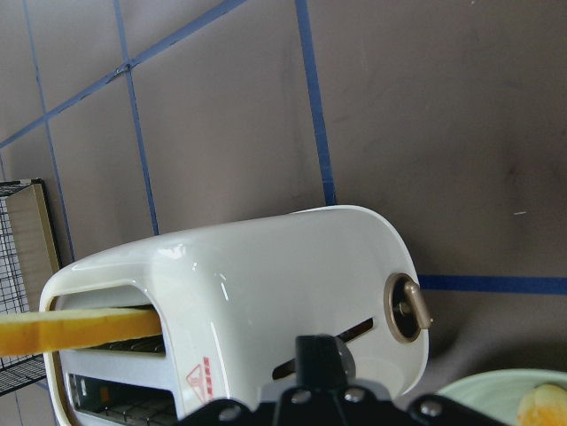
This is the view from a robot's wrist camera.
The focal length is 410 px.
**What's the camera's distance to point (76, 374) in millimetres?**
267

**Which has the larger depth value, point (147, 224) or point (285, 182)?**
point (147, 224)

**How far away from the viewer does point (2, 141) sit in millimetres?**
758

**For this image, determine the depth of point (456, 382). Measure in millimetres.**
250

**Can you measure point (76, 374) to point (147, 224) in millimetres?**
237

